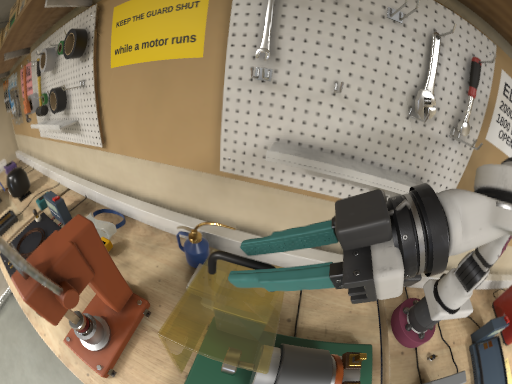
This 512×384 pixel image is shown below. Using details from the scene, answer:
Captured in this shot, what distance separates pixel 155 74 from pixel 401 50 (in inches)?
23.79

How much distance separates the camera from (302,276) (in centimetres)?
14.1

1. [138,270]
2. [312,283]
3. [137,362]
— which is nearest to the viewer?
[312,283]

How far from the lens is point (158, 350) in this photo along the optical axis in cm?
35.1

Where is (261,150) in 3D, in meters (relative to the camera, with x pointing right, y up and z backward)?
(0.013, 0.098, -0.476)

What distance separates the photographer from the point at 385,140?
1.255 feet

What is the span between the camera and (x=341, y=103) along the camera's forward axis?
37.2cm

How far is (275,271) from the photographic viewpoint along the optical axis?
0.159m

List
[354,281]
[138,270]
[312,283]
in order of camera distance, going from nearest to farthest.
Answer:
[354,281]
[312,283]
[138,270]

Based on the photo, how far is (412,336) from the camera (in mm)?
357

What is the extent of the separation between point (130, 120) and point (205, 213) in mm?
408

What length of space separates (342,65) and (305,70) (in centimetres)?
7.8

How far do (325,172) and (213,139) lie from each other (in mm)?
304

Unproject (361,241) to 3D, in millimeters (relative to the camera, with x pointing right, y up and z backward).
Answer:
(67, -31, -115)

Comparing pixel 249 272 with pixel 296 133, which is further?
pixel 296 133

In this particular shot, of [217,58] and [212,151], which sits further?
[212,151]

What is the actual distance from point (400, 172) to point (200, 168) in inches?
21.22

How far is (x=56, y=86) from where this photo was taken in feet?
1.686

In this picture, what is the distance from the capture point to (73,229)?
26.5cm

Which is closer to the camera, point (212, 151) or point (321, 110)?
point (321, 110)

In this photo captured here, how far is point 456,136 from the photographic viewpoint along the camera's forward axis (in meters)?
0.308

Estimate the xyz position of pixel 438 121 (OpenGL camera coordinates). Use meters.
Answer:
(0.419, 0.162, -0.315)

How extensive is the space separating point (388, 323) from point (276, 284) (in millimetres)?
594
